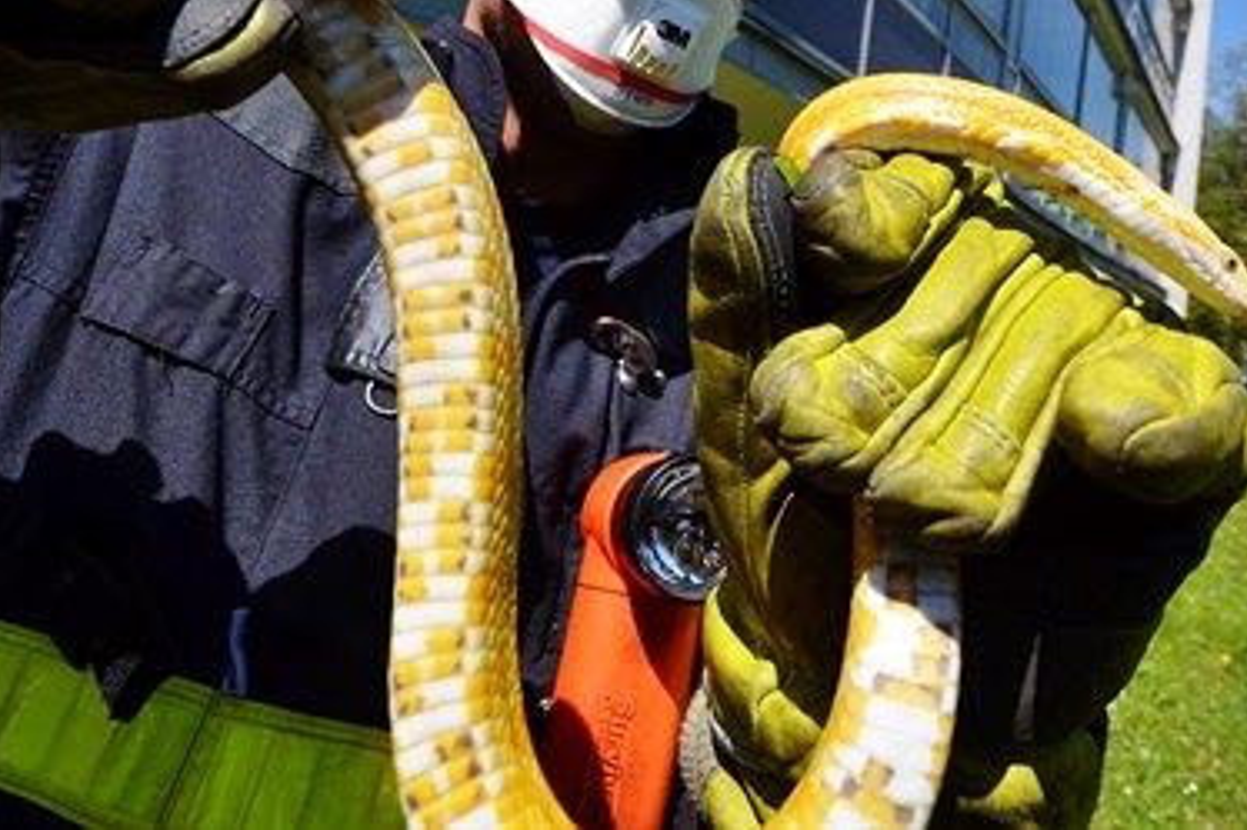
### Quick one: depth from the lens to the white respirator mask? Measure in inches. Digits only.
33.6

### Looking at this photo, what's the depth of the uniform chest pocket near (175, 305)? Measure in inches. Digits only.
30.5

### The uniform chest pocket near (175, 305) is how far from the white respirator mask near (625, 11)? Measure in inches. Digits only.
12.8

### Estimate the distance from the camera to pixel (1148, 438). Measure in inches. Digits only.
22.3

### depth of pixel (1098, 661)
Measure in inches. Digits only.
25.0

